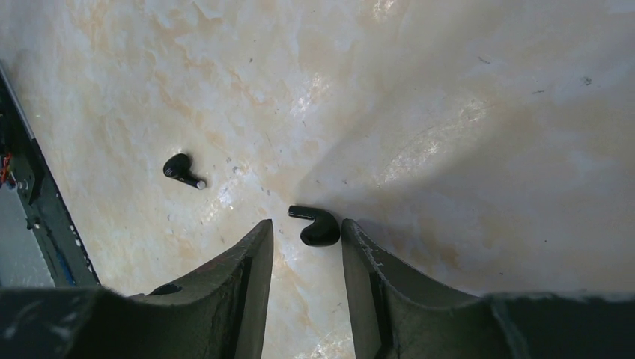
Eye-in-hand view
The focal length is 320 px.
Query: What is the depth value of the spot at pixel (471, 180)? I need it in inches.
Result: About 4.6 in from the camera.
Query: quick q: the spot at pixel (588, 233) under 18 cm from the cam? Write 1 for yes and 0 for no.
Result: 1
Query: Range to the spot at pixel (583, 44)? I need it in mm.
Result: The depth is 94 mm.
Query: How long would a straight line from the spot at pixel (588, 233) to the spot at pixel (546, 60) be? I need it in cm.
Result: That's roughly 5.6 cm.
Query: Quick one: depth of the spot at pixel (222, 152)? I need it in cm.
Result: Around 19.4 cm.
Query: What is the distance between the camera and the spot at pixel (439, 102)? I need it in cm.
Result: It's about 12.0 cm away.
